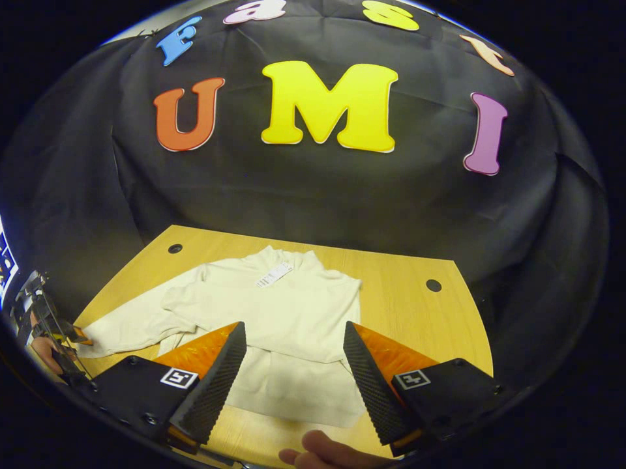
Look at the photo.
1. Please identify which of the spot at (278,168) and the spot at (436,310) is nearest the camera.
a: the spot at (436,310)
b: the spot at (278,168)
a
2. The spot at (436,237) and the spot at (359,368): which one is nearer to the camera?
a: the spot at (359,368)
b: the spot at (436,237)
a
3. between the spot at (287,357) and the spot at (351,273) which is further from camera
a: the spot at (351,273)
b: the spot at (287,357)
a
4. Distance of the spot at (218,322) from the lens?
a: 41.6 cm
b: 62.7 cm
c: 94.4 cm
a
